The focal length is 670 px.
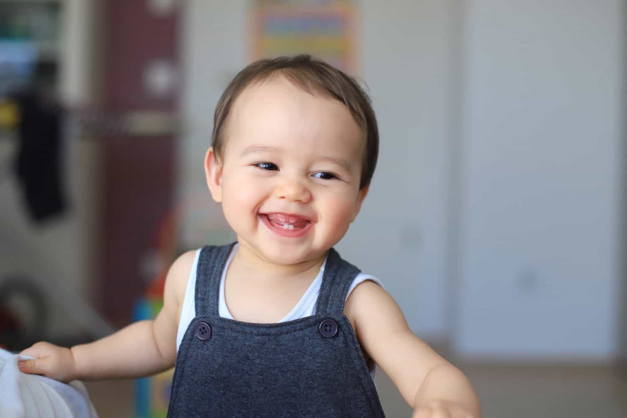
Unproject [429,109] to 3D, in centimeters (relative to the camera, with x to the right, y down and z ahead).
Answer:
(60, -51, 346)

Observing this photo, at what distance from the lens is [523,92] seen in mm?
3045

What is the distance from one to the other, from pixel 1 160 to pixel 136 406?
4.90 ft

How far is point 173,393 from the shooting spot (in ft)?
2.43

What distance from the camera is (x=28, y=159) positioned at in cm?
250

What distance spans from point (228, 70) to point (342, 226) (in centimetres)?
292

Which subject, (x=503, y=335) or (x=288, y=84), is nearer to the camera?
(x=288, y=84)

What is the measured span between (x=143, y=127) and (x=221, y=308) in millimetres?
2578

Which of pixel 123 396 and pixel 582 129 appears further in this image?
pixel 582 129

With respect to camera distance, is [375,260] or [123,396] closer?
[123,396]

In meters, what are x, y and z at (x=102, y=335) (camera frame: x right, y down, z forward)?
(-0.85, 0.51, 2.69)

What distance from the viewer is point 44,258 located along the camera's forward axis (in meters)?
3.11

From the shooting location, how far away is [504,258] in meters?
3.06

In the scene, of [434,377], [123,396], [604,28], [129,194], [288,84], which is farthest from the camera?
[129,194]

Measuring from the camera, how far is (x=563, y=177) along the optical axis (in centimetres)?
303

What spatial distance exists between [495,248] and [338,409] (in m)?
2.51

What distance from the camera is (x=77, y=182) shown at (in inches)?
127

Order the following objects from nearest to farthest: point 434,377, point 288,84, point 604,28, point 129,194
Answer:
point 434,377
point 288,84
point 604,28
point 129,194

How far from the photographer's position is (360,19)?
3.45m

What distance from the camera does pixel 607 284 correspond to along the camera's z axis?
303 centimetres

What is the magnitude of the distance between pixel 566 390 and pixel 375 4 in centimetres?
206

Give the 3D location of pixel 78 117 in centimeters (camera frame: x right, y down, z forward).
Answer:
(-91, -35, 259)

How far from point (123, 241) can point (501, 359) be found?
2.07 m
